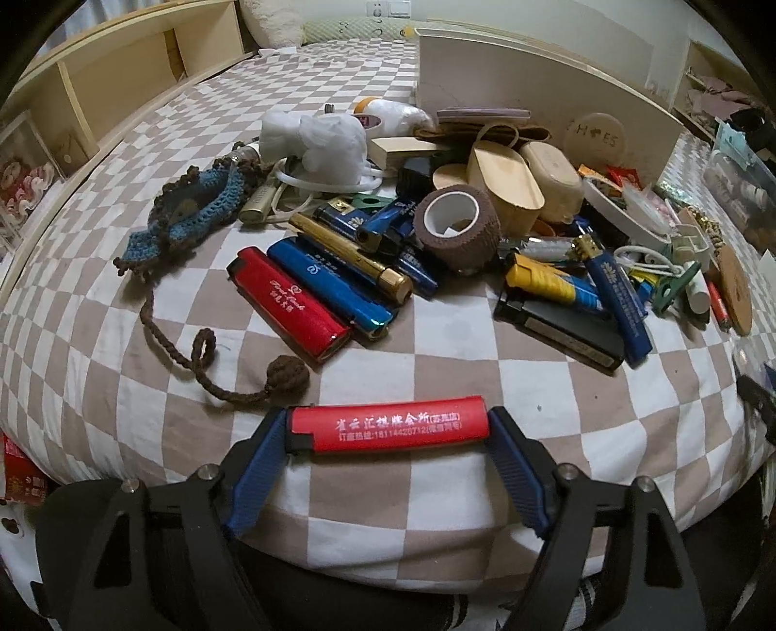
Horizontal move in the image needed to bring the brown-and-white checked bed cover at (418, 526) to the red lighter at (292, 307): left.
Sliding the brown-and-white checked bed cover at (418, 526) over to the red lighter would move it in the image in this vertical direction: up.
